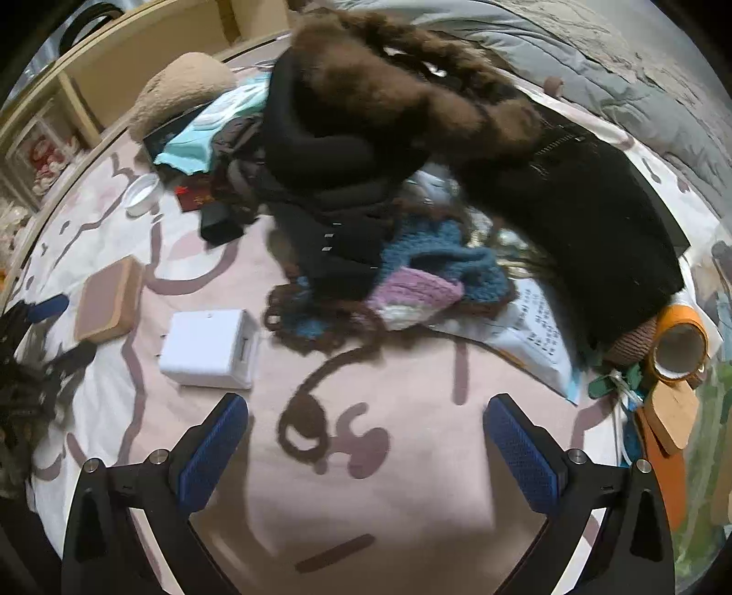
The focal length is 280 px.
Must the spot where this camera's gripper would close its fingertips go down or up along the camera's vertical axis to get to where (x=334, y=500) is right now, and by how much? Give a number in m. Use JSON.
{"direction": "down", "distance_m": 0.044}

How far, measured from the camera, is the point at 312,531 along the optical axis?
97 millimetres

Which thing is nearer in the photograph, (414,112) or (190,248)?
(414,112)

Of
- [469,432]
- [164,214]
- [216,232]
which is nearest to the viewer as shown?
[469,432]

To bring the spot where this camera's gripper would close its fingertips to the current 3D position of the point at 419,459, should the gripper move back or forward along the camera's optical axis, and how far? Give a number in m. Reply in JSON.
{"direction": "back", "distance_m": 0.019}

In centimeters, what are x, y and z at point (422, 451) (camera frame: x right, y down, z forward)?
(2.3, 5.9, 11.2)

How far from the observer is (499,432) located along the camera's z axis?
97 millimetres

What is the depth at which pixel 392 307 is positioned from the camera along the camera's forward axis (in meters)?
0.114

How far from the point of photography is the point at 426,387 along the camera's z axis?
0.124 meters

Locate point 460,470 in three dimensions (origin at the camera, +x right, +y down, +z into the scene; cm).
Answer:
(4.1, 6.8, 10.7)

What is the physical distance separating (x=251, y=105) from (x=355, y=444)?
0.808 ft

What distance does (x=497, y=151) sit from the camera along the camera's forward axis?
0.106 meters

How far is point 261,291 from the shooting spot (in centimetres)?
15.2

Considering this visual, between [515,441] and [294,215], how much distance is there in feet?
0.420

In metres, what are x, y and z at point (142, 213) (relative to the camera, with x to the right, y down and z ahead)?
(-0.229, -0.104, 0.205)

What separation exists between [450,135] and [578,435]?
15.6 centimetres

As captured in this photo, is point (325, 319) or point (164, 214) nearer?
point (325, 319)

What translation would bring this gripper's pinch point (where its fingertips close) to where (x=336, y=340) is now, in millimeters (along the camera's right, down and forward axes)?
(-16, -24, 7)

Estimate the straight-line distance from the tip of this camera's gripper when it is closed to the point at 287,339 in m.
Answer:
0.049

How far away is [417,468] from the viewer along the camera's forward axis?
10.8 centimetres

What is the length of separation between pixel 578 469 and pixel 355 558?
0.098 m

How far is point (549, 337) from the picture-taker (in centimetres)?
11.8

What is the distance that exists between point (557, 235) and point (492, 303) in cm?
4.4

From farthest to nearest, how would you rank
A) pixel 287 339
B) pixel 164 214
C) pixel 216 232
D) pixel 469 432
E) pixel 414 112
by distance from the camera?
pixel 164 214 → pixel 216 232 → pixel 287 339 → pixel 469 432 → pixel 414 112

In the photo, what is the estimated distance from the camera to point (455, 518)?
9.7 centimetres

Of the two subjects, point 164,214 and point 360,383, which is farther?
point 164,214

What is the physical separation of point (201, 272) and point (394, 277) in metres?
0.132
